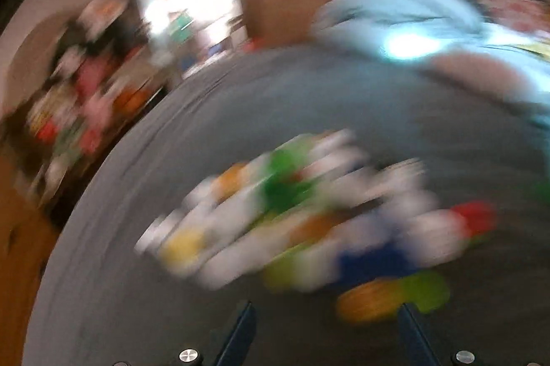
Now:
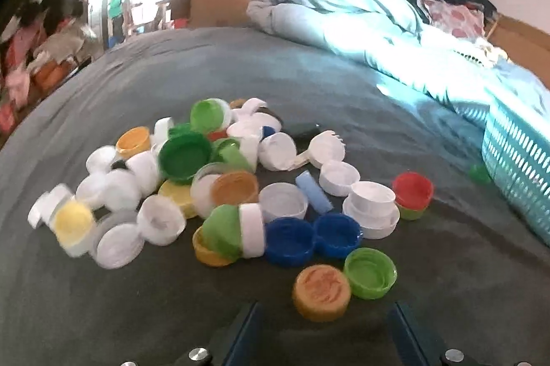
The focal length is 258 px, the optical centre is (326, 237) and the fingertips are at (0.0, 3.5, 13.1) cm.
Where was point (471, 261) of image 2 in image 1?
[523, 283]
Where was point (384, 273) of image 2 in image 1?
[438, 293]
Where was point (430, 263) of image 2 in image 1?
[483, 285]
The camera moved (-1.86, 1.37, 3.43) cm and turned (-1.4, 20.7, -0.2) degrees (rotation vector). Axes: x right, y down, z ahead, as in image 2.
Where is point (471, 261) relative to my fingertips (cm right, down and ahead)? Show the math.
Same point in image 1: (523, 283)
Lens distortion: too large to triangulate
Depth ≈ 17.9 cm
Right of the camera ≈ 11.5 cm
Down from the camera ≈ 1.9 cm
From the fingertips = (right, down, depth) - fingertips = (11.5, 1.9, 17.9) - (0.0, 3.5, 13.1) = (11.5, -1.6, 4.8) cm
Is that point where the fingertips would close? no
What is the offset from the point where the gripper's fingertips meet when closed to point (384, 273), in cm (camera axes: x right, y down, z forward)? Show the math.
Same point in image 1: (438, 293)
Lens distortion: too large to triangulate
Depth ≈ 14.6 cm
Right of the camera = (x - centre x) · depth / focal length = (384 - 326) · 14.6 / 258 = 3.3 cm
Down from the camera = (y - centre y) · depth / focal length = (273 - 237) · 14.6 / 258 = 2.0 cm
From the fingertips = (right, down, depth) - fingertips = (3.3, 2.0, 14.6) - (0.0, 3.5, 13.1) = (3.3, -1.5, 1.5) cm
Is that point where the fingertips would close? no
